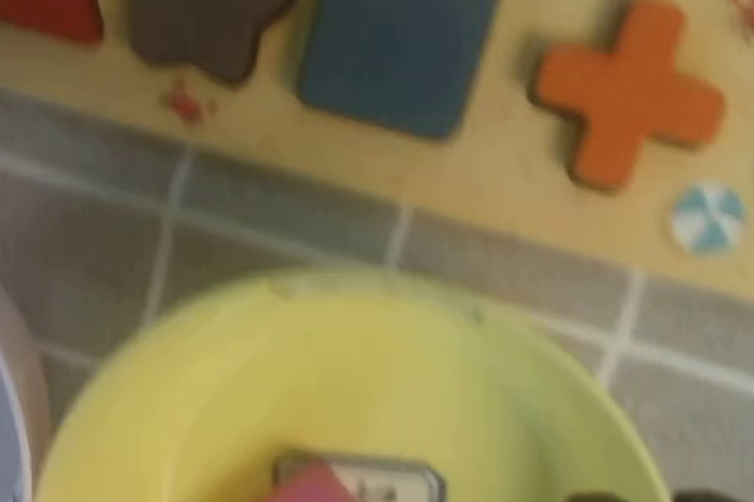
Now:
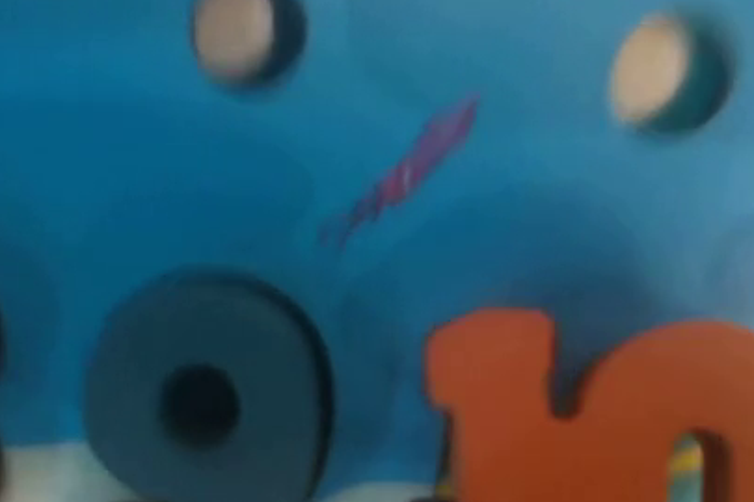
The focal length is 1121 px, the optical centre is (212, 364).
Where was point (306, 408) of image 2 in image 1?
out of view
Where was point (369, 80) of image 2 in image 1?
out of view
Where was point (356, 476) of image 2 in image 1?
out of view
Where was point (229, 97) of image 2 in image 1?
out of view
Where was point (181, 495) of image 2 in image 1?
out of view
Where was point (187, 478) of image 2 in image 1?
out of view
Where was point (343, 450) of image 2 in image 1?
out of view
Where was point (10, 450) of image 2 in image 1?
out of view
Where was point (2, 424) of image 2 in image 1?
out of view
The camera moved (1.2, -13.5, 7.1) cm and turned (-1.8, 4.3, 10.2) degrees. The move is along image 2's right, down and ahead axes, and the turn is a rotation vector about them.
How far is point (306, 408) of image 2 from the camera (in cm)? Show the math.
In image 1: out of view, so can't triangulate
Depth by eye ≈ 12.6 cm
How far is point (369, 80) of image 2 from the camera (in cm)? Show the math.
In image 1: out of view, so can't triangulate
Depth by eye ≈ 12.0 cm
